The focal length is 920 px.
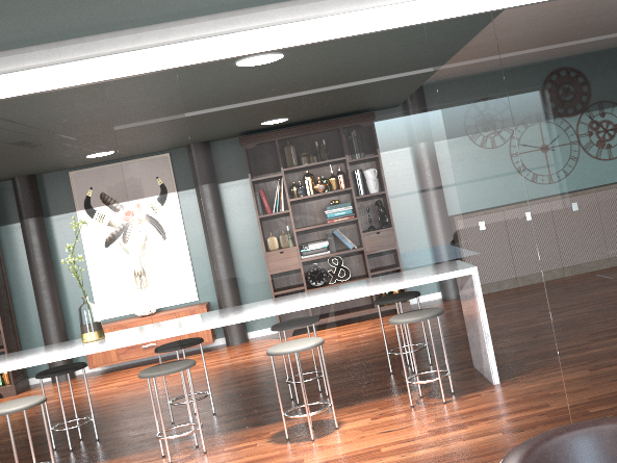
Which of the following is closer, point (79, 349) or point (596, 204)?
point (596, 204)

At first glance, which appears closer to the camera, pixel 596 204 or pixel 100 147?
pixel 596 204

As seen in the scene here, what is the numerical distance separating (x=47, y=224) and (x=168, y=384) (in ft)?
20.3

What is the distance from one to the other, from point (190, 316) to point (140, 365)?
5763 millimetres

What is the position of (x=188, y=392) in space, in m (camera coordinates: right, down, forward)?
(-0.46, 0.62, 3.66)

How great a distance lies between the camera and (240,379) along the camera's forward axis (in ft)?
12.0

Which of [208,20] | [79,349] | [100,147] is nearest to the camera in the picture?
[208,20]

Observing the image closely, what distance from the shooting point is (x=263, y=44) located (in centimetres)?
359

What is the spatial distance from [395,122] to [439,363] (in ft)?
3.20

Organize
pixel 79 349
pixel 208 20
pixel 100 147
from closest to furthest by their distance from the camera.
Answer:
pixel 208 20 → pixel 79 349 → pixel 100 147

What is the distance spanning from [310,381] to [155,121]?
3.87ft

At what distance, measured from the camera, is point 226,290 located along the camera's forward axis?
12.0 feet

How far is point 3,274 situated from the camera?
9329 mm

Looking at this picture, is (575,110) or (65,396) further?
(65,396)

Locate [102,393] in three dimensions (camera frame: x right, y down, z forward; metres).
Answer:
(-1.73, 1.36, 8.04)

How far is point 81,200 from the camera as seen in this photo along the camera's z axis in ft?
30.9

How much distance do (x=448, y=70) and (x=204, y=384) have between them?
5.13ft

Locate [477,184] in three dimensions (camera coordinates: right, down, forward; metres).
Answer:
(0.67, -0.19, 3.64)

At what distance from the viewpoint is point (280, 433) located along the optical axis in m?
3.66

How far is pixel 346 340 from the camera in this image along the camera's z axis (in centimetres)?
366

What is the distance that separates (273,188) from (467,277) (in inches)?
33.4

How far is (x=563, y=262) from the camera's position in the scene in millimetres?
3660

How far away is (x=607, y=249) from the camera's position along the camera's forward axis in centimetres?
366
